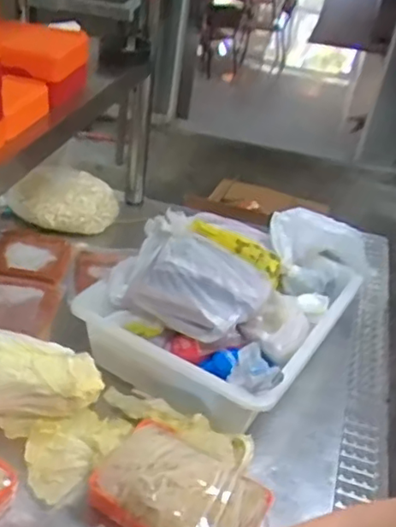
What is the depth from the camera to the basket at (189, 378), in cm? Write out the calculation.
Edges: (69, 305), (354, 297)
Actual size parallel to the image plane ≈ 39.0 cm
Size in the image = √((354 - 69)² + (305 - 297)²) = 285 px
Focal length ≈ 600 px
Depth = focal length × actual size / size in the image = 600 × 39.0 / 285 = 82.1 cm
